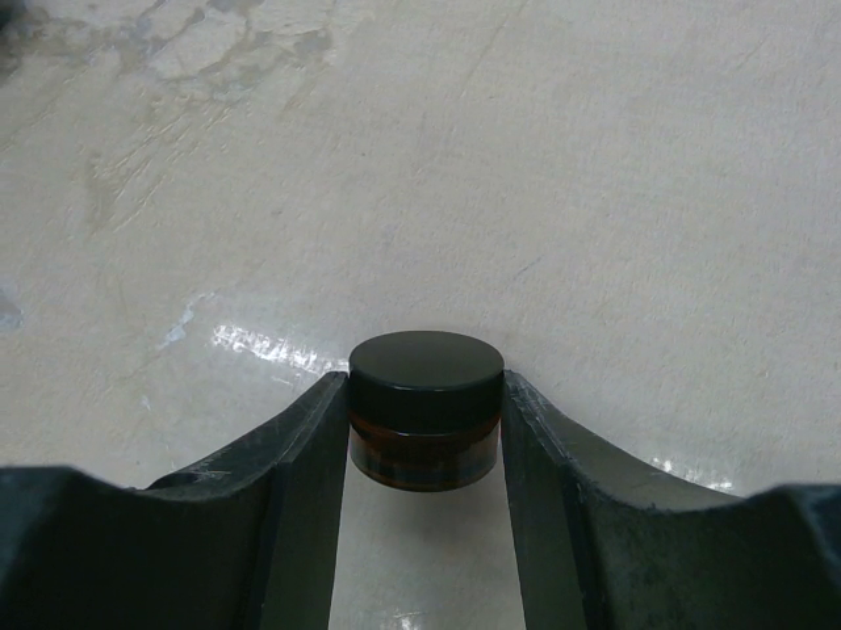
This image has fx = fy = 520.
[INFO] the jar located at x=425, y=453 from gripper fingertips: 24 mm.
[INFO] range to the smooth black lid located at x=425, y=365 from gripper tips: 10 mm.
